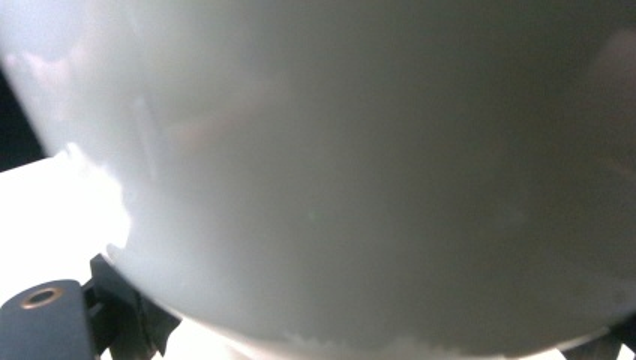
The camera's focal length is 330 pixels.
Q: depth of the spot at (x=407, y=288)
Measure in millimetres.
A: 57 millimetres
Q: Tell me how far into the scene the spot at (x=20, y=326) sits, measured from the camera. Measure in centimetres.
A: 6 centimetres
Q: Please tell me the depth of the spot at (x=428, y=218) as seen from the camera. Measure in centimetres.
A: 5 centimetres
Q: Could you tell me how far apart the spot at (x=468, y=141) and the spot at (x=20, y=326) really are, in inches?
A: 3 inches
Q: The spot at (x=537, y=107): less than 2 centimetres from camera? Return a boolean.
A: false
